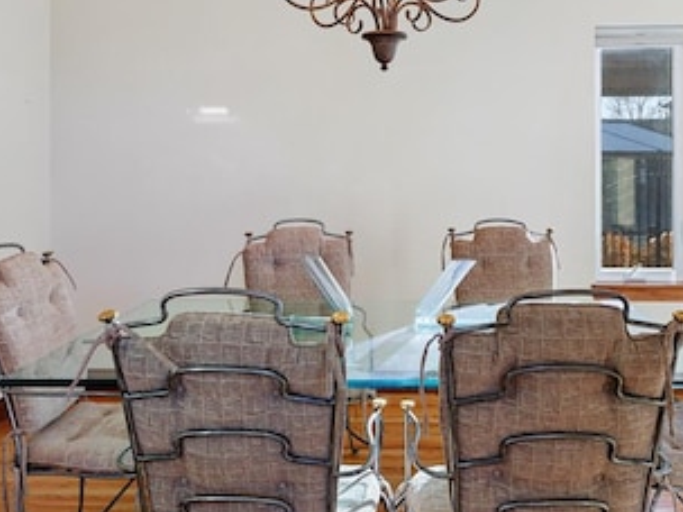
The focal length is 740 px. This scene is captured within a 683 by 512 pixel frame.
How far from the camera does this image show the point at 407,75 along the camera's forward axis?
3872 mm

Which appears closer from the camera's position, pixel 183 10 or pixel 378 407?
pixel 378 407

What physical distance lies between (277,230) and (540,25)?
179cm

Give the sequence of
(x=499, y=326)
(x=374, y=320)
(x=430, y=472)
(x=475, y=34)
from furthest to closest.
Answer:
(x=475, y=34), (x=374, y=320), (x=430, y=472), (x=499, y=326)

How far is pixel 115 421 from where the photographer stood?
2.40 meters

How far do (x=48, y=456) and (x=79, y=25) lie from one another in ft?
8.67

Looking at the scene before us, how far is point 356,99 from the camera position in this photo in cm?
392

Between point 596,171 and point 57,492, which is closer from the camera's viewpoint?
point 57,492

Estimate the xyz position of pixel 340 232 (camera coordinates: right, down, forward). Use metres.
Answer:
(0.00, -0.13, 4.00)

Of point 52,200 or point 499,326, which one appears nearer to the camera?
point 499,326

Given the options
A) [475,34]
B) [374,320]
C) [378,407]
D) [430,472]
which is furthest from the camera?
[475,34]

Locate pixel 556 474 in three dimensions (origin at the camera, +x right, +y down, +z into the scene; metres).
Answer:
(0.42, 0.42, 1.47)

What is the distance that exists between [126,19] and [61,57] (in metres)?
0.41

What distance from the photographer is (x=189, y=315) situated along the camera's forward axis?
1469mm

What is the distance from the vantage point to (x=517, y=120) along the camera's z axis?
12.6ft

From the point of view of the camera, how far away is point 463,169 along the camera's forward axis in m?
3.91

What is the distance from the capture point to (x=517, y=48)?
12.5 ft

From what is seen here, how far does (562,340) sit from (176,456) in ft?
2.57

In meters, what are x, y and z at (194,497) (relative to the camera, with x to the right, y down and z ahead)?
(-0.29, 0.47, 1.54)

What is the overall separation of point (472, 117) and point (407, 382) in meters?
2.29

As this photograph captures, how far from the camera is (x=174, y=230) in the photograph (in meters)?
4.10

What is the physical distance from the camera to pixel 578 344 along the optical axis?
1.39 metres

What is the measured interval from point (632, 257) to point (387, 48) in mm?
2269
